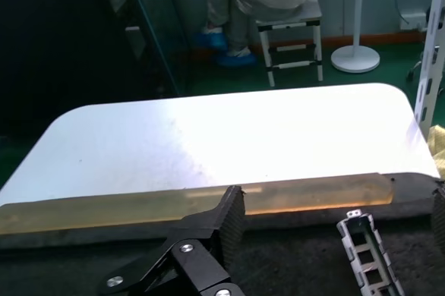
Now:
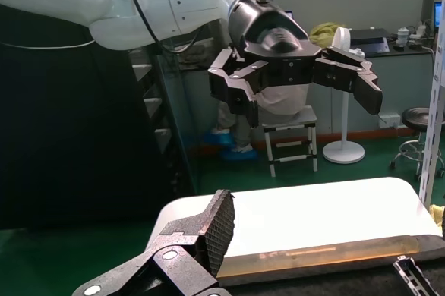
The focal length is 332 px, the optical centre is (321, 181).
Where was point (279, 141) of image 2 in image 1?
[279, 44]
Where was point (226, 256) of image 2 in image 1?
[101, 195]
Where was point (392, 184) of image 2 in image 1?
[378, 93]
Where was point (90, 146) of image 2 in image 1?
[50, 44]
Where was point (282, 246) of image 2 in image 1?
[189, 181]
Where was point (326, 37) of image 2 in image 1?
out of view
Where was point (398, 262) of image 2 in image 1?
[346, 221]
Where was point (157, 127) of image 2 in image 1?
[128, 24]
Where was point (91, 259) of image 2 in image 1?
hidden
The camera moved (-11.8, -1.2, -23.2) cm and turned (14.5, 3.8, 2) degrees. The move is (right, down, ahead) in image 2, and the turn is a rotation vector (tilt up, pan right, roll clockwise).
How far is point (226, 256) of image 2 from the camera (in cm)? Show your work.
Same point in image 1: (101, 195)
Lens distortion: small
With the camera's turn undone = (101, 195) rotated by (-14.5, -3.8, -2) degrees = (58, 294)
Parallax in x = 58 − 226 = -168 px
Pixels from centre = 58 − 321 = -263 px
Depth = (focal length × move right − pixels from centre × move ahead) / parallax = (332 × (-11.8) − (-263) × (-23.2)) / (-168) = (-3917.6 − 6101.6) / (-168) = -10019.2 / (-168) = 59.6 cm
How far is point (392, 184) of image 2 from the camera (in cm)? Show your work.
Same point in image 1: (378, 93)
Lens distortion: small
With the camera's turn undone = (378, 93) rotated by (-14.5, -3.8, -2) degrees = (352, 178)
Parallax in x = 352 − 392 = -40 px
Pixels from centre = 352 − 321 = 31 px
Depth = (focal length × move right − pixels from centre × move ahead) / parallax = (332 × (-11.8) − 31 × (-23.2)) / (-40) = (-3917.6 − (-719.2)) / (-40) = -3198.4 / (-40) = 80.0 cm
